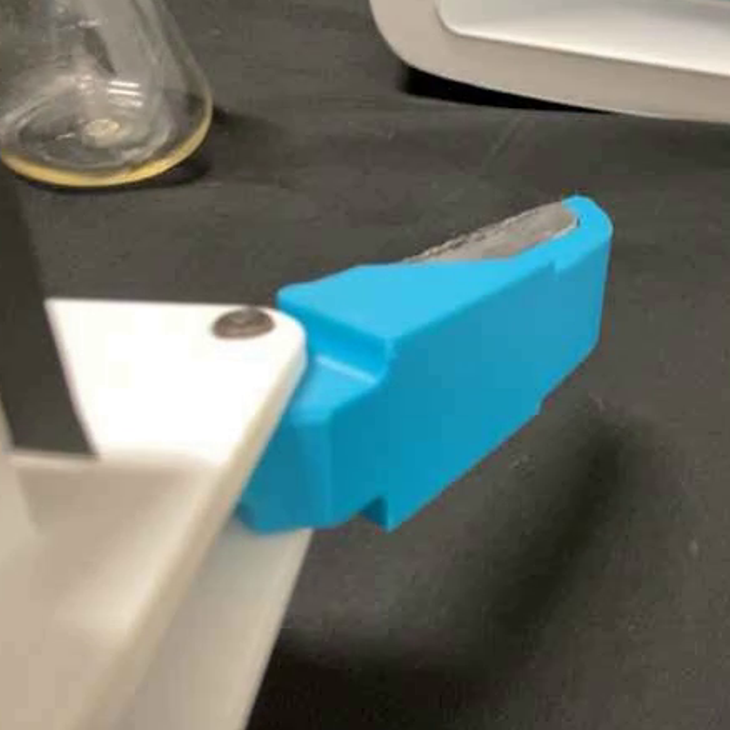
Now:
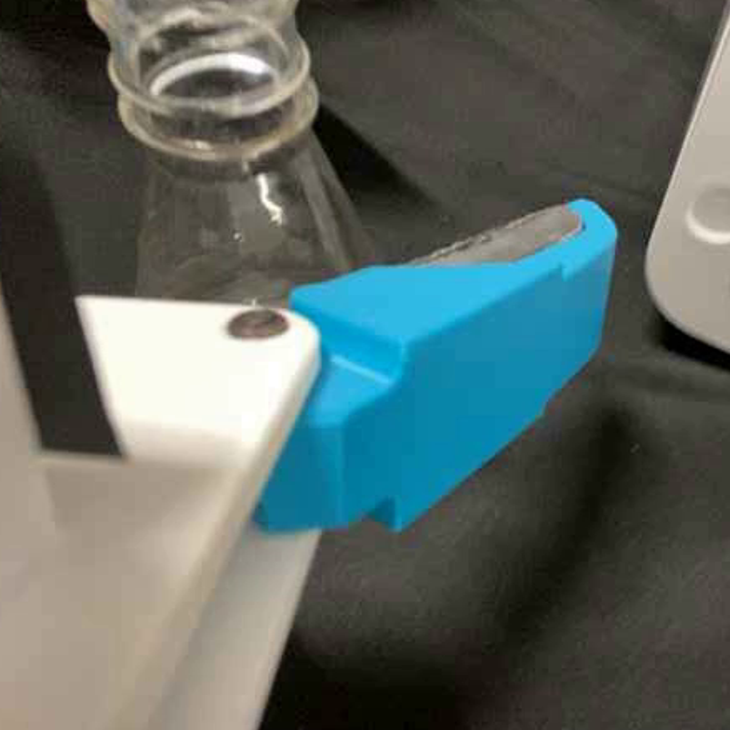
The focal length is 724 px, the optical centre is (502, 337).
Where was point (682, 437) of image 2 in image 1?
[425, 133]
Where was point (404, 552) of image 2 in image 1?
[221, 211]
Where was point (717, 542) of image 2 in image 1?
[456, 182]
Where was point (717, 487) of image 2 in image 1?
[453, 155]
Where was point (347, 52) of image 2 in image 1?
out of view
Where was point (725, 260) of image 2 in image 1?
out of view
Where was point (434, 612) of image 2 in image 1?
[252, 238]
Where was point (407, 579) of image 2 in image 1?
[227, 224]
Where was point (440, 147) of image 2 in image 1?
out of view
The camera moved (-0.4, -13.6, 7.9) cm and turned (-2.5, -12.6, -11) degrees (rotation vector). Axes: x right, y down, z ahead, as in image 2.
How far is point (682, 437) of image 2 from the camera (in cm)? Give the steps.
Same point in image 1: (425, 133)
Lens distortion: small
With the camera's turn undone = (425, 133) rotated by (2.5, 12.6, 11) degrees = (628, 101)
Shift in y = 101 − 437 = -336 px
Pixels from centre = 101 − 337 = -236 px
Depth = (focal length × move down − pixels from centre × move ahead) ÷ shift = (724 × (-13.6) − (-236) × 7.9) ÷ (-336) = (-9846.4 − (-1864.4)) ÷ (-336) = -7982 ÷ (-336) = 23.8 cm
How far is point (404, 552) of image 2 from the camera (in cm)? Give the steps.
Same point in image 1: (221, 211)
Lens distortion: small
With the camera's turn undone = (221, 211) rotated by (2.5, 12.6, 11) degrees = (420, 152)
Shift in y = 152 − 552 = -400 px
Pixels from centre = 152 − 337 = -185 px
Depth = (focal length × move down − pixels from centre × move ahead) ÷ shift = (724 × (-13.6) − (-185) × 7.9) ÷ (-400) = (-9846.4 − (-1461.5)) ÷ (-400) = -8384.9 ÷ (-400) = 21.0 cm
